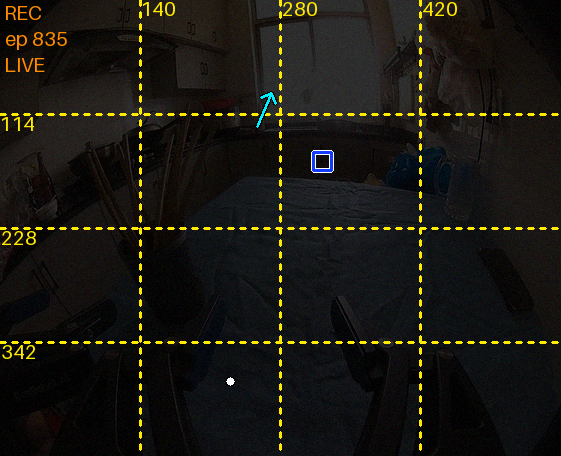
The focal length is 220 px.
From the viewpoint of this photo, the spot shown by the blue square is 5ft away.
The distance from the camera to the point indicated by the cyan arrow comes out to 6ft.
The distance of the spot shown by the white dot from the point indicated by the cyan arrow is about 8ft.
